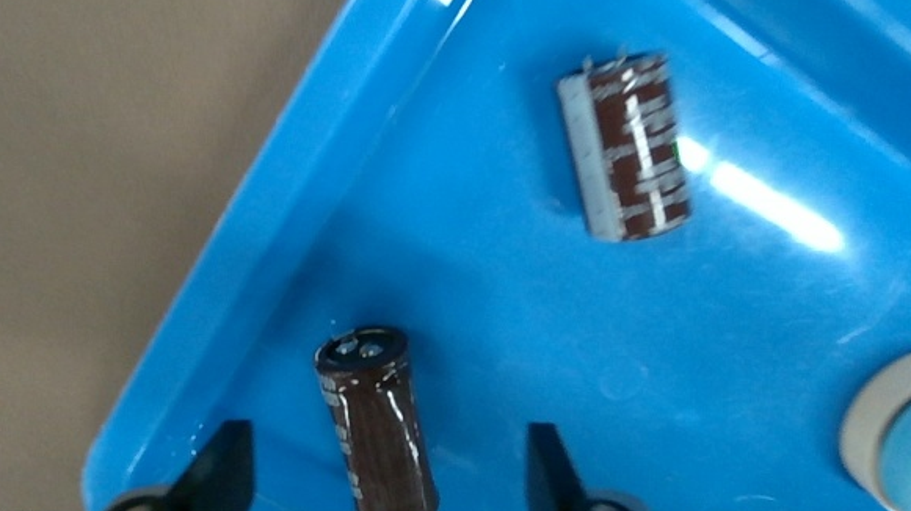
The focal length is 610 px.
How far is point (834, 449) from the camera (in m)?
0.215
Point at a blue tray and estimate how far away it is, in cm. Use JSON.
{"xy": [698, 356], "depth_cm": 20.3}
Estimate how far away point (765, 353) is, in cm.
20.3
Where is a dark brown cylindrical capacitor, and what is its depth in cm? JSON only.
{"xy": [364, 370], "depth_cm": 17.4}
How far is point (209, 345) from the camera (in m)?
0.168
